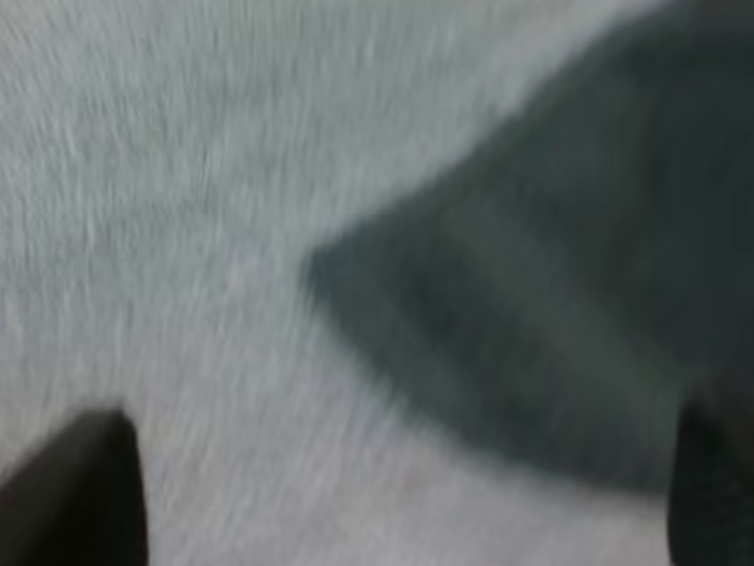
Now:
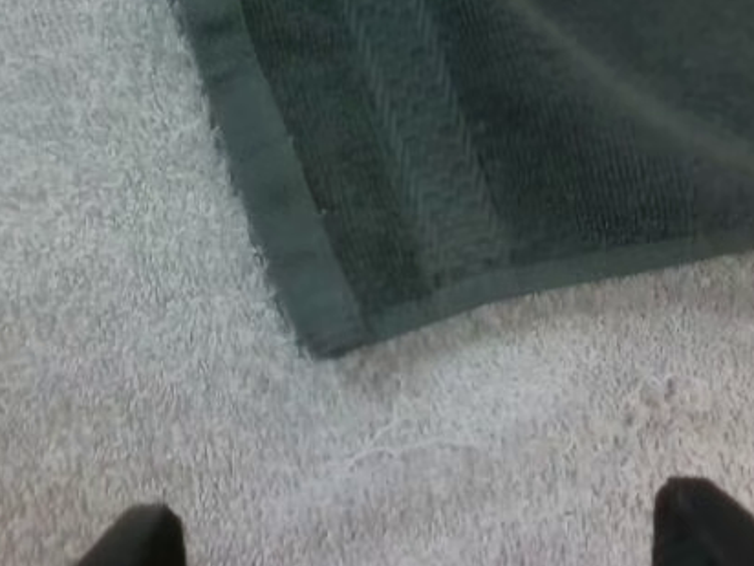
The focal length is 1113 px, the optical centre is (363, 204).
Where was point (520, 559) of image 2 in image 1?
out of view
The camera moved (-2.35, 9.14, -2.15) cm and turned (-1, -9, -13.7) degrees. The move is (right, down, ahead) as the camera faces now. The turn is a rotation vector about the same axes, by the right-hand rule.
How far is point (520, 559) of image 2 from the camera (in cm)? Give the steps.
In image 1: out of view, so can't triangulate
Depth by eye ≈ 25.4 cm
